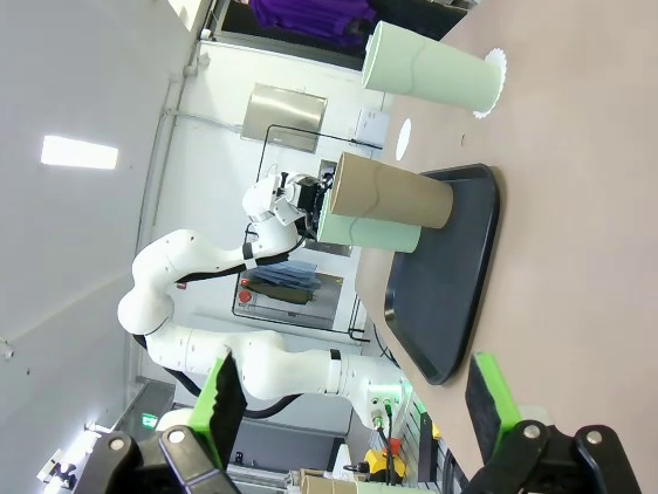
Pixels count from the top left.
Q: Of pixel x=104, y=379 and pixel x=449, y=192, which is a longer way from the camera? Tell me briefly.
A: Pixel x=104, y=379 lies farther out.
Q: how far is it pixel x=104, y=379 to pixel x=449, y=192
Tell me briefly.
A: Around 397.7 cm, point to point.
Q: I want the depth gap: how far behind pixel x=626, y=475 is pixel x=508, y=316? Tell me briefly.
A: by 29.8 cm
